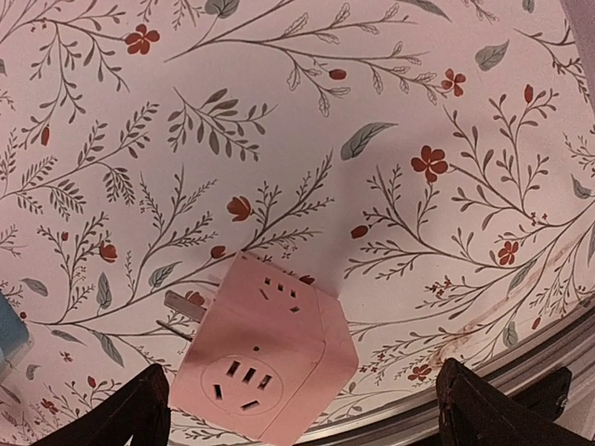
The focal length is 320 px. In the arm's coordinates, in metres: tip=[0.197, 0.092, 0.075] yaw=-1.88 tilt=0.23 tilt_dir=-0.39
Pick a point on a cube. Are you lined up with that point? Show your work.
Cube: pixel (265, 358)
Where the gripper would land: (301, 365)
Error right in the image ≈ -0.012 m
Error up in the image ≈ 0.005 m
Image right, in the arm's axes = (cos(yaw), sin(yaw)) = (cos(-1.88), sin(-1.88)) = (-0.304, -0.953)
Image up, in the arm's axes = (-sin(yaw), cos(yaw)) = (0.953, -0.304)
Move = error right × image right + error up × image up = -0.012 × (-0.304, -0.953) + 0.005 × (0.953, -0.304) = (0.008, 0.010) m
Target = tip + move = (0.197, 0.092) + (0.008, 0.010) = (0.205, 0.102) m
Distance to move = √(0.008² + 0.010²) = 0.013 m
Lined up (within 0.02 m)? 0.013 < 0.02, so yes
